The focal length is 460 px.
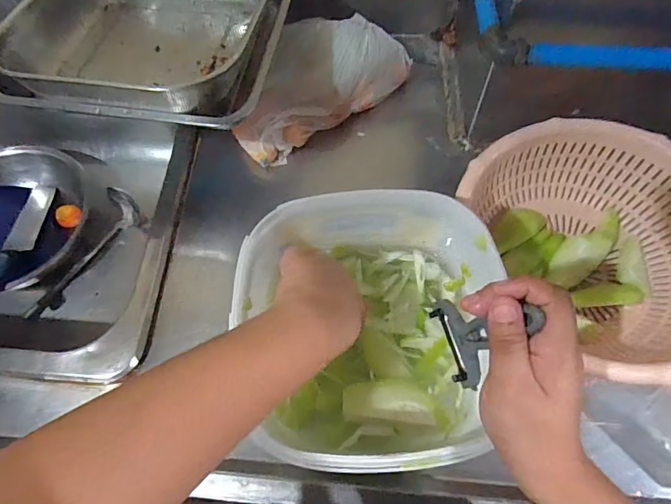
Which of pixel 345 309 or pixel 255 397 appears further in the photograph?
pixel 345 309

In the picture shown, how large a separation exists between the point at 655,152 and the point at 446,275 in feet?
0.883

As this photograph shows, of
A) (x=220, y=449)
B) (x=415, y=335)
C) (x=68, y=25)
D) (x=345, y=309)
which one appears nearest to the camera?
(x=220, y=449)

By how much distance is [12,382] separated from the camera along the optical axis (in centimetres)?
49.8

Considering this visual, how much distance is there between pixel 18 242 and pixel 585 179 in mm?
817

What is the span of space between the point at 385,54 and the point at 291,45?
127 mm

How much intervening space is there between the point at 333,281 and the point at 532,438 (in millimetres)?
167

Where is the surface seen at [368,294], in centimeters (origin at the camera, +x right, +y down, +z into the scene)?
(3.2, 4.1, 46.4)

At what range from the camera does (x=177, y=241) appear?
1.900 feet

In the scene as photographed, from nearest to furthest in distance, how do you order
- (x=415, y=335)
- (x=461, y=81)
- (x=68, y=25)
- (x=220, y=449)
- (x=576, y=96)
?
1. (x=220, y=449)
2. (x=415, y=335)
3. (x=68, y=25)
4. (x=576, y=96)
5. (x=461, y=81)

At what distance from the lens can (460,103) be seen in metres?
0.658

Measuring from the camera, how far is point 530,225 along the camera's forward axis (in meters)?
0.555

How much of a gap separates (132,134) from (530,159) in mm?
668

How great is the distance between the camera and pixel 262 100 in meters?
0.575

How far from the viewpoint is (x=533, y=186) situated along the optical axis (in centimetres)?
57.6

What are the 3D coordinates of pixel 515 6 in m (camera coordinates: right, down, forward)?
(0.173, -0.238, 0.445)

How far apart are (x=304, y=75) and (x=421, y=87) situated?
0.640 feet

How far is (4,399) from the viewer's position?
48.8 centimetres

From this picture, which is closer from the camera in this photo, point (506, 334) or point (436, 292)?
point (506, 334)

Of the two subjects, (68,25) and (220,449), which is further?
(68,25)

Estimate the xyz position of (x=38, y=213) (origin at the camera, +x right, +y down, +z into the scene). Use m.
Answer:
(-0.513, -0.066, 0.764)

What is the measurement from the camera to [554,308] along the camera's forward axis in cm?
27.6

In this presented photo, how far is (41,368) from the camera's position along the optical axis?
50.4cm
